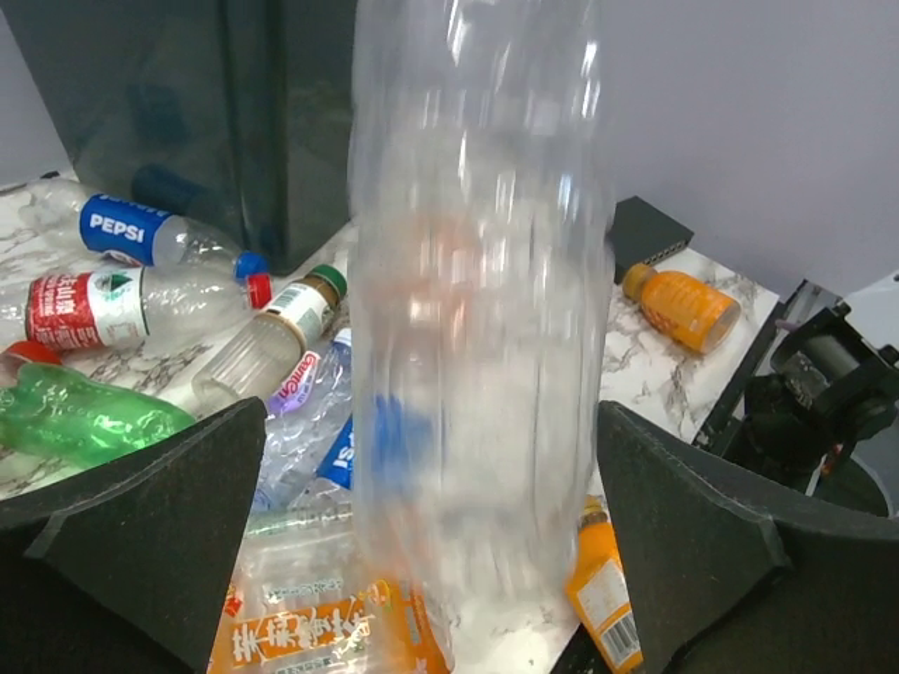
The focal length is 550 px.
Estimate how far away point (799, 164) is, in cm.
64.3
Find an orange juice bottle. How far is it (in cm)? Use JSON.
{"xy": [681, 308], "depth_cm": 57.0}
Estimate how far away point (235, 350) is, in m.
0.432
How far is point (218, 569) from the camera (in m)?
0.120
